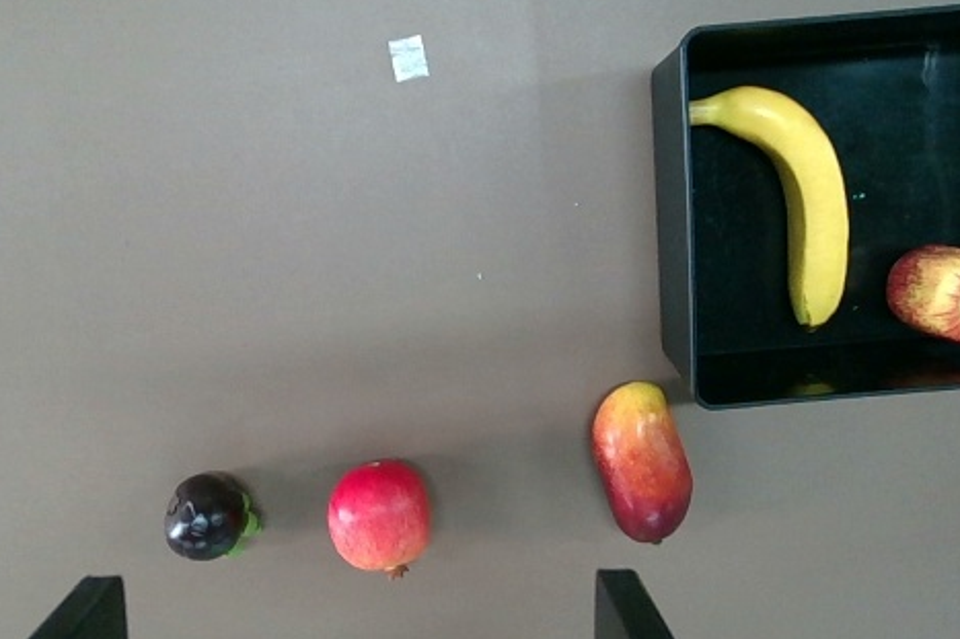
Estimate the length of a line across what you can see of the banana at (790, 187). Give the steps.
Physical size ≈ 16.2 cm
Endpoints: (736, 87), (844, 286)
Apparent size = √((844 - 736)² + (286 - 87)²) = 226 px
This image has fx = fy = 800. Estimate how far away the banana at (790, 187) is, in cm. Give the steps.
Distance = focal length × physical size / apparent size = 800 × 16.2 / 226 = 57.3 cm
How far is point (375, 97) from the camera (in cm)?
58.3
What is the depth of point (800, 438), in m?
0.62
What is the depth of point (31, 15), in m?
0.58
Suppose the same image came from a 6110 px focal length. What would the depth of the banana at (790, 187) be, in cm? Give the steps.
Distance = focal length × physical size / apparent size = 6110 × 16.2 / 226 = 438.0 cm
